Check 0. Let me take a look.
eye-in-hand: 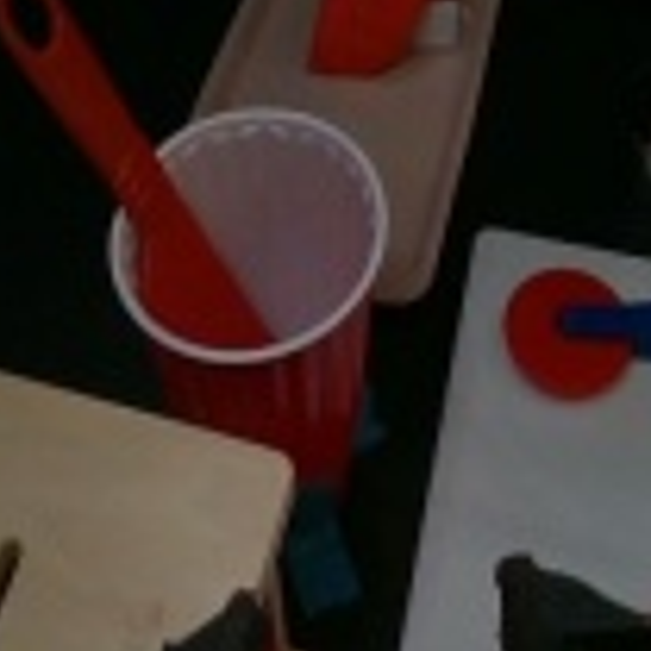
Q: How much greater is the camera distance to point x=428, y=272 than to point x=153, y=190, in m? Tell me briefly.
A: 0.099 m behind.
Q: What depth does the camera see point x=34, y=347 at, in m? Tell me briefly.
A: 0.464 m from the camera.
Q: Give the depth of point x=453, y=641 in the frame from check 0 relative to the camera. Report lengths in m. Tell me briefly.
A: That's 0.369 m.
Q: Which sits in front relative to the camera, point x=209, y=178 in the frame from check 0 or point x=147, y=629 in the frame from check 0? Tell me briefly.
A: Point x=147, y=629 in the frame from check 0 is closest.
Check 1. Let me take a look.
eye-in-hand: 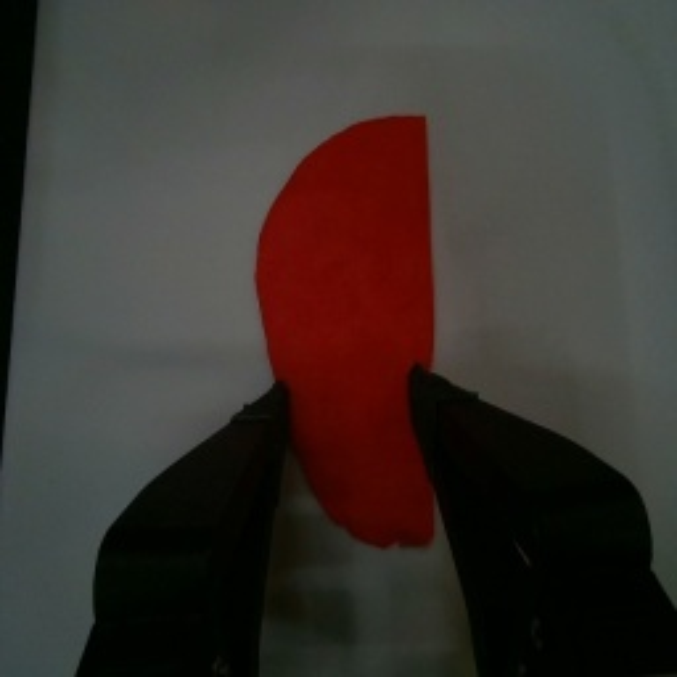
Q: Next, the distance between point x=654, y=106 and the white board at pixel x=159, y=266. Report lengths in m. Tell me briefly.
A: Around 0.184 m, point to point.
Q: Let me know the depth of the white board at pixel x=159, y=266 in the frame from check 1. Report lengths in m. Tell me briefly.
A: Looks like 0.146 m.
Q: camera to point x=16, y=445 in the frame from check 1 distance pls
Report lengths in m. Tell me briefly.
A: Looks like 0.141 m.
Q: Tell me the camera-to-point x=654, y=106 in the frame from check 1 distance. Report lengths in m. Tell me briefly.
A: 0.150 m from the camera.
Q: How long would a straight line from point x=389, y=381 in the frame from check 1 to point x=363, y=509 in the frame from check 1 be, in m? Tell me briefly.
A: They're about 0.032 m apart.
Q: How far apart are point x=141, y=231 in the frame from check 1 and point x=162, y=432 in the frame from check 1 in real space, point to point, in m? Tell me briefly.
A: About 0.054 m, straight-line.
